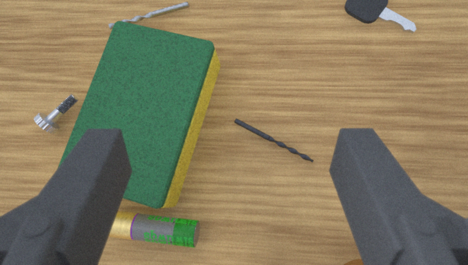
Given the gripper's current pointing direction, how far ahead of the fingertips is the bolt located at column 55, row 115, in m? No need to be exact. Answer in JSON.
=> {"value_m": 0.08}
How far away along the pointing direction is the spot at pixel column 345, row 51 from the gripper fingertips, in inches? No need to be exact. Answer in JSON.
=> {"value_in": 4}
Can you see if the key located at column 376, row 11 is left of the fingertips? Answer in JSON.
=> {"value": false}
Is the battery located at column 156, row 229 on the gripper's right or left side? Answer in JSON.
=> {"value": "left"}
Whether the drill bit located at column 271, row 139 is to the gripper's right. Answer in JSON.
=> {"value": true}
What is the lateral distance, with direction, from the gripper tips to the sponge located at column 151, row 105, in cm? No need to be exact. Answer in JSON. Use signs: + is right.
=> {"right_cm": -4}
